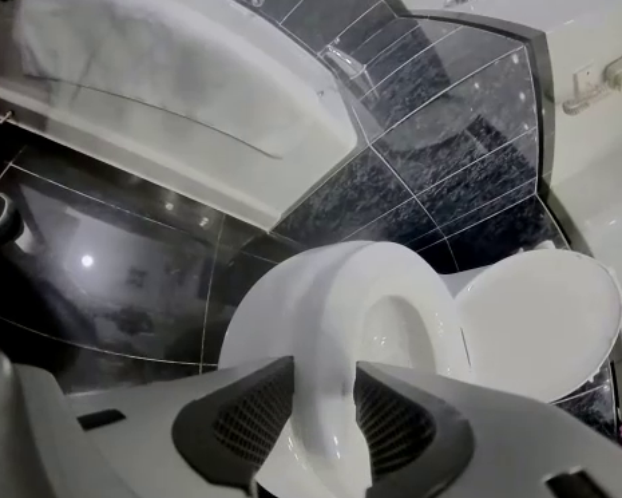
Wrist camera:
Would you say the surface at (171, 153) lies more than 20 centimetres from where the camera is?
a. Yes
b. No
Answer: a.
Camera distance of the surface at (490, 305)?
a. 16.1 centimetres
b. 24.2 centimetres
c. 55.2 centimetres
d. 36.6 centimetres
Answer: d.
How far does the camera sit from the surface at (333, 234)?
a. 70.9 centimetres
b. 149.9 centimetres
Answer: a.
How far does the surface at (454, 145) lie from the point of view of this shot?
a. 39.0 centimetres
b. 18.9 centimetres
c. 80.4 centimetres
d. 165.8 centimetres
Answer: a.
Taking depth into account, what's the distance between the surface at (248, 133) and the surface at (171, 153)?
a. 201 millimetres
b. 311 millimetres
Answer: a.
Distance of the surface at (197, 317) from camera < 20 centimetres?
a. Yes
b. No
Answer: b.
